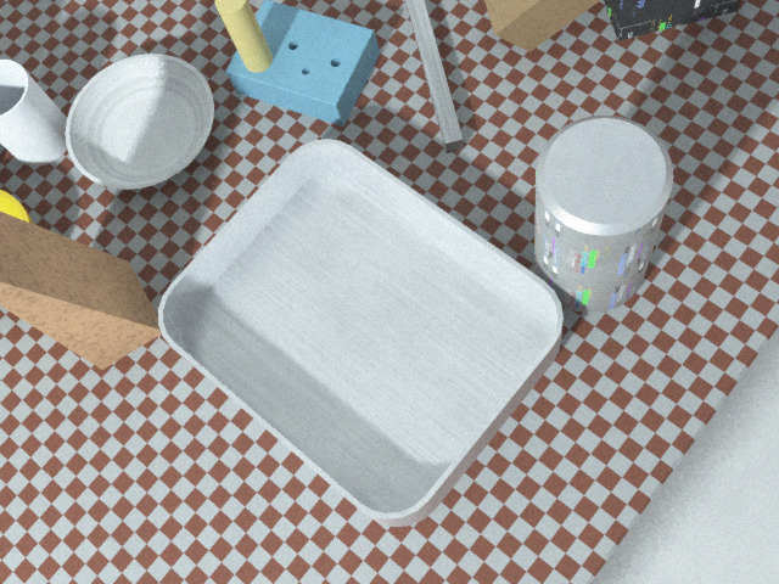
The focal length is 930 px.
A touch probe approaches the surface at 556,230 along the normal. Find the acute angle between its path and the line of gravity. Approx. 90°
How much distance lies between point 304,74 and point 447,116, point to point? Approx. 99 mm
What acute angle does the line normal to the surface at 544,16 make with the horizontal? Approx. 0°
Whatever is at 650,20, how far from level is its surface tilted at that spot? Approx. 90°
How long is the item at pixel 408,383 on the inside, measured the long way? Approx. 196 mm
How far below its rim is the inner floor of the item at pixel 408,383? Approx. 34 mm
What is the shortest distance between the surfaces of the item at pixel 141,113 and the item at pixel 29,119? Approx. 7 mm
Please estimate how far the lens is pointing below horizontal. Approx. 68°
